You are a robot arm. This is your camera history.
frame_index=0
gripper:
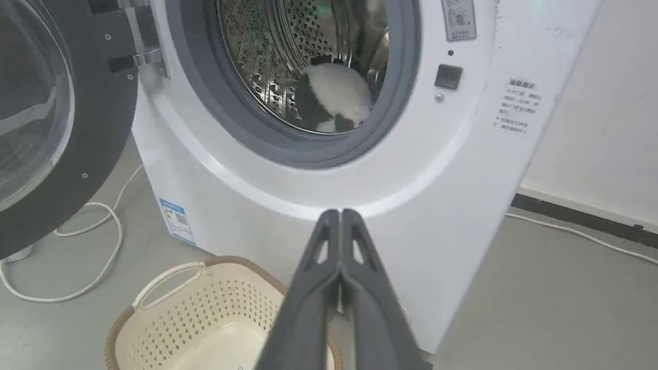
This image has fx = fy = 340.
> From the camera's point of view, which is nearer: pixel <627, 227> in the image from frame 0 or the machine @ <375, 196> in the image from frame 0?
The machine @ <375, 196> in the image from frame 0
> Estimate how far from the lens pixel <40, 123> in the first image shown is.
40.0cm
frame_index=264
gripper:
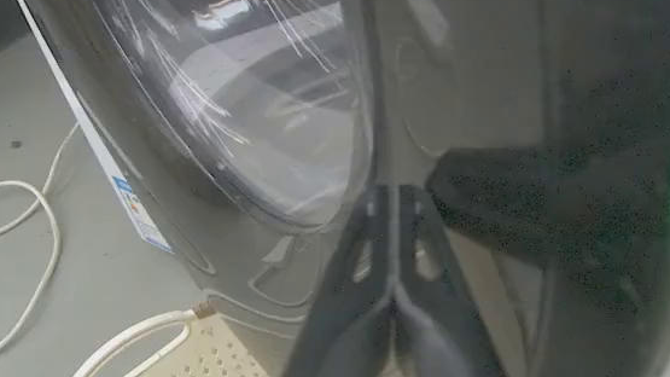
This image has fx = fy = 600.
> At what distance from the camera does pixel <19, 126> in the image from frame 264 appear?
102.6cm
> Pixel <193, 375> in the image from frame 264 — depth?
52.6cm
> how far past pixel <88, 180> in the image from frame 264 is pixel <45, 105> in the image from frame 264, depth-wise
16.9cm
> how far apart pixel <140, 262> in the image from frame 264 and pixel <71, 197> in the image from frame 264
19.0cm
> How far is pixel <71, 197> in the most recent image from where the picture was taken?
86.9cm
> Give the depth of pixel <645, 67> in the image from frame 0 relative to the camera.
66.1cm
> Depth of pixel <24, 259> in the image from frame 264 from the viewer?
79.0cm
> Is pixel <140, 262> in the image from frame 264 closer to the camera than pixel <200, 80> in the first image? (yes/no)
No
